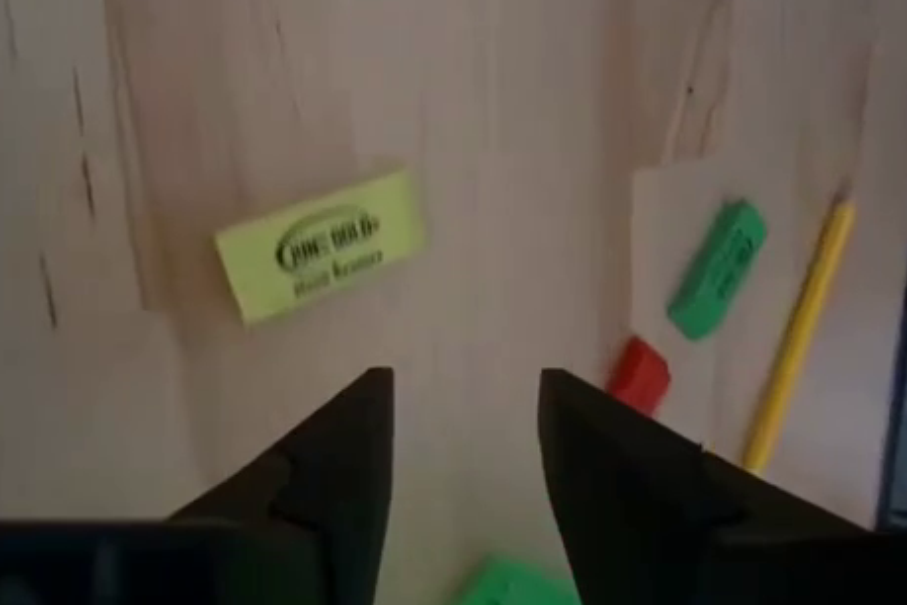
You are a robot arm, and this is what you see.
Prompt: Turning the picture a quarter turn counterclockwise, is the green eraser at column 738, row 234 then above or below the yellow eraser at column 299, row 254?
1) below 2) above
Response: 2

Prompt: Would denying that the green eraser at column 738, row 234 is to the right of the yellow eraser at column 299, row 254 be a mistake?
1) no 2) yes
Response: 2

